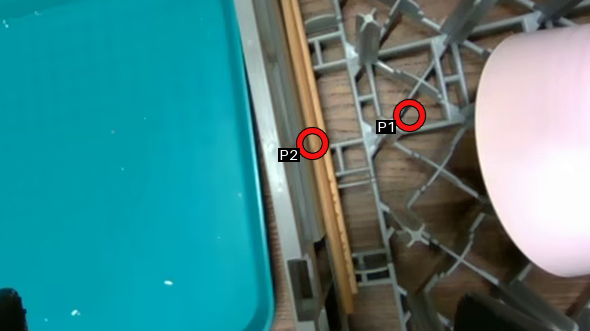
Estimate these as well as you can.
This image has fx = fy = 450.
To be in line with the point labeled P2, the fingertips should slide 0.04 metres to the right.
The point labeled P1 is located 0.24 metres from the end effector's fingertips.
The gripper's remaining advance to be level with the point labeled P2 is 0.18 metres.
